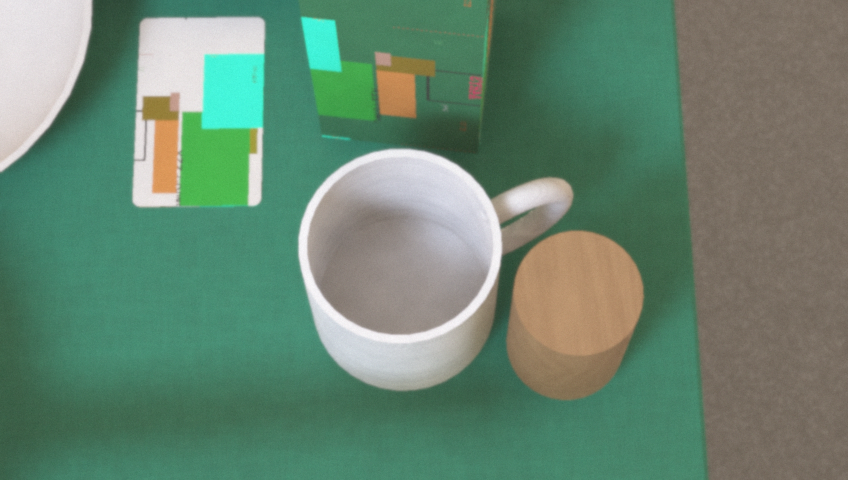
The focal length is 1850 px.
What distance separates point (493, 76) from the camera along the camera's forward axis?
795 mm

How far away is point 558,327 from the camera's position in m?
0.683

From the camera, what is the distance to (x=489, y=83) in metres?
0.794

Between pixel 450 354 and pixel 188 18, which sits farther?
pixel 188 18

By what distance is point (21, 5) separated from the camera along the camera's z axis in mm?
798

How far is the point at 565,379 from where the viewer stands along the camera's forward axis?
28.28 inches

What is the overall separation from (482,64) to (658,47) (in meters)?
0.136

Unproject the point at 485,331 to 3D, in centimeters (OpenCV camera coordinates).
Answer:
(2.5, 3.7, 74.2)

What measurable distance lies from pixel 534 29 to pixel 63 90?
0.203 meters

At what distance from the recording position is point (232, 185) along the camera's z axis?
781mm

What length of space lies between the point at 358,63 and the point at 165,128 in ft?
0.400

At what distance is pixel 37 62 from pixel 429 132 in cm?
17.1

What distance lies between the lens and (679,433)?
749 millimetres

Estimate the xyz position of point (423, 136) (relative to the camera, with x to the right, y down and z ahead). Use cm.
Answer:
(0.0, -4.3, 77.2)

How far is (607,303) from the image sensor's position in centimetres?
68.6

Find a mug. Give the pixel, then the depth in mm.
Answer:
(412, 262), 767 mm

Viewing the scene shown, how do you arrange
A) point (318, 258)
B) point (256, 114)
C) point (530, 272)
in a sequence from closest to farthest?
point (530, 272)
point (318, 258)
point (256, 114)
